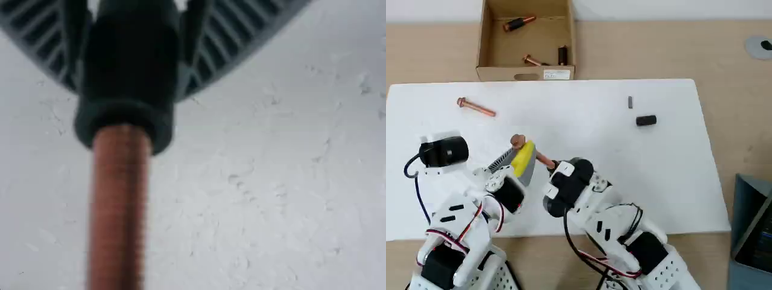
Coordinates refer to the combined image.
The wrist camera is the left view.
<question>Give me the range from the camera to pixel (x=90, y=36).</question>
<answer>Maybe 6.1 cm.</answer>
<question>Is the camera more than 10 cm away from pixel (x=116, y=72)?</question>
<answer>no</answer>
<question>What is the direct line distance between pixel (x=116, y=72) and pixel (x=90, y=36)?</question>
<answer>It's about 1.2 cm.</answer>
